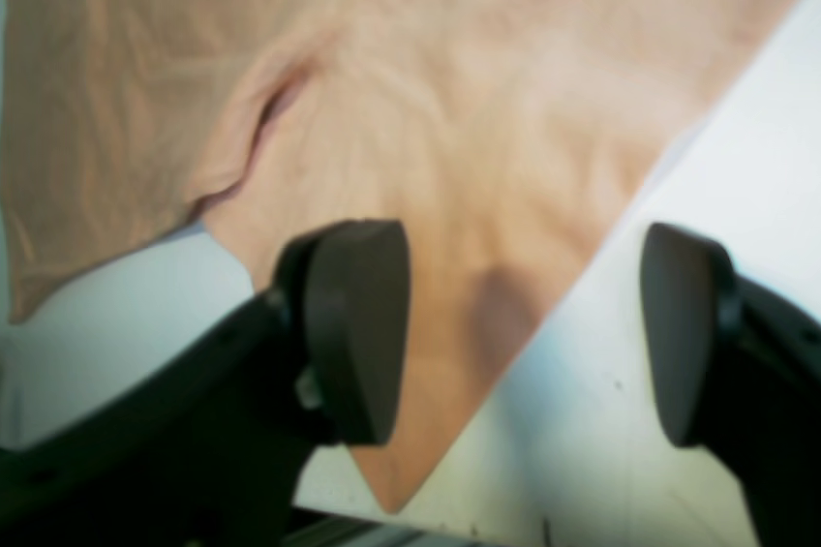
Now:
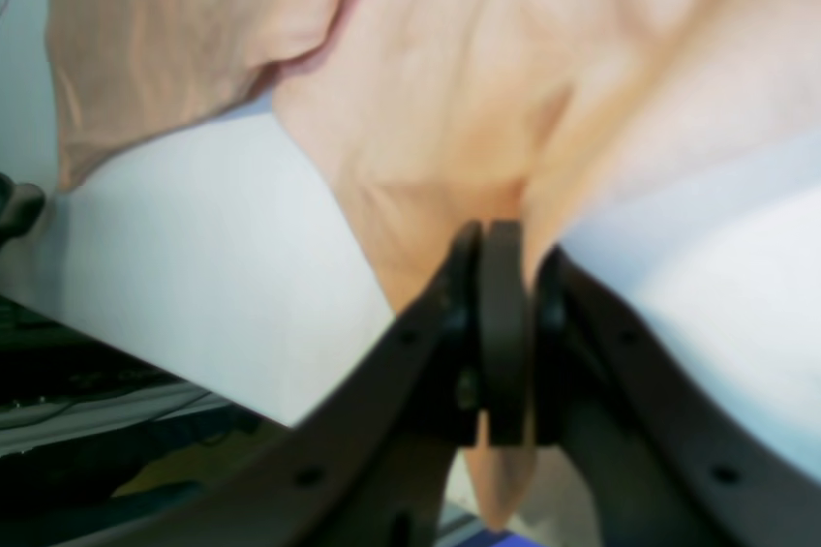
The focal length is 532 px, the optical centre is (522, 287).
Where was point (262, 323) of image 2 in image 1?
hidden
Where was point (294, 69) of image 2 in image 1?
[222, 198]
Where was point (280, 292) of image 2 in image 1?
hidden
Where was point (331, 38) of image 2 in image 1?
[247, 172]
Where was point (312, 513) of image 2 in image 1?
on the gripper
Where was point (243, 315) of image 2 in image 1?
hidden
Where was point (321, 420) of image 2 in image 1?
on the gripper
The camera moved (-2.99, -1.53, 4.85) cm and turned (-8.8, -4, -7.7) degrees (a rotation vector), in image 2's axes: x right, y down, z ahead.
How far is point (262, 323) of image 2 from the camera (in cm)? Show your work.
Same point in image 1: hidden, so can't triangulate
Depth ≈ 21.9 cm
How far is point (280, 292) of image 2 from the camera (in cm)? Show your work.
Same point in image 1: hidden, so can't triangulate
Depth ≈ 21.0 cm
